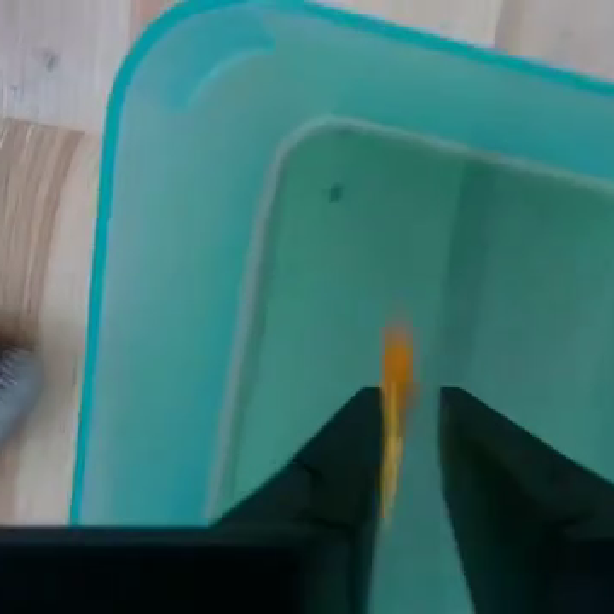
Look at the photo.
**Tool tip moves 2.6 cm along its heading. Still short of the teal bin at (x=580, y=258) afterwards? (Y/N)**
Y.

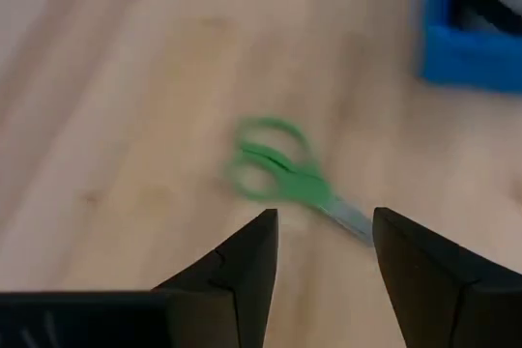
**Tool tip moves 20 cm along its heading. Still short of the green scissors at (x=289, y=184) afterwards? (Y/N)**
N.

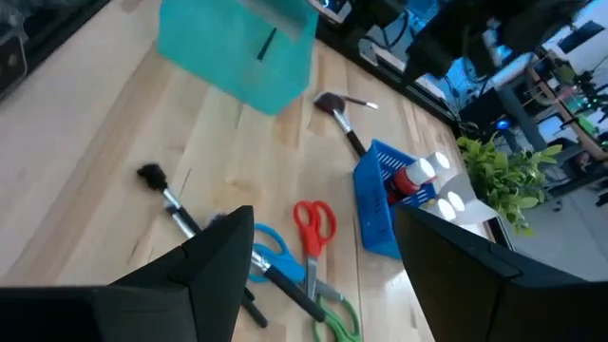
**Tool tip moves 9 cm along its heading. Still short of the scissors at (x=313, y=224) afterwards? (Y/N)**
Y.

